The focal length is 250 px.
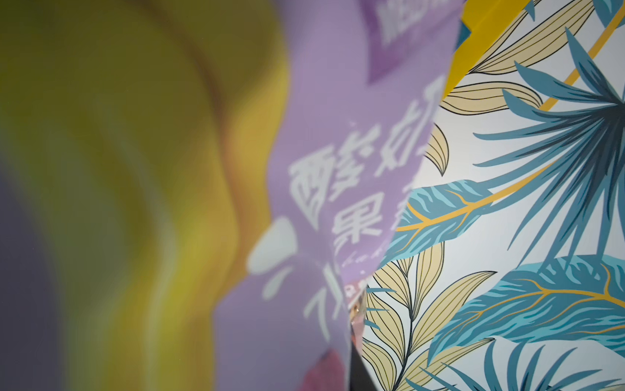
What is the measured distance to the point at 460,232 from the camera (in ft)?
1.865

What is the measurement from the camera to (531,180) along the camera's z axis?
528 millimetres

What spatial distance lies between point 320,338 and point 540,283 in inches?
28.47

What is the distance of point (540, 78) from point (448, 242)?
1.096 ft

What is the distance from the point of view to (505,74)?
19.26 inches

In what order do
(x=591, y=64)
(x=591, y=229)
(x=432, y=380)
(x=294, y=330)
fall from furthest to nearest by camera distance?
(x=432, y=380)
(x=591, y=229)
(x=591, y=64)
(x=294, y=330)

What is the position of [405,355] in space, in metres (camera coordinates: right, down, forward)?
(0.235, 0.379, 0.653)

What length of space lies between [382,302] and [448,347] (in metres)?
0.191

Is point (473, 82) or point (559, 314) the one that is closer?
point (473, 82)

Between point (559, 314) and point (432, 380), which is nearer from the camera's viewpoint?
point (559, 314)

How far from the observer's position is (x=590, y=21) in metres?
0.459

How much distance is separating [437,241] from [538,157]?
9.51 inches

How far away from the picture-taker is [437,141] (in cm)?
53.0

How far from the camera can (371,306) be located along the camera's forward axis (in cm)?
63.5

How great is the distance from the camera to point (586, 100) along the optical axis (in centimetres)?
48.7

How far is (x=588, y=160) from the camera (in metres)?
0.509

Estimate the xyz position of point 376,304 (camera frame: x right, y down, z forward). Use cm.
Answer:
(15.6, 25.2, 63.1)
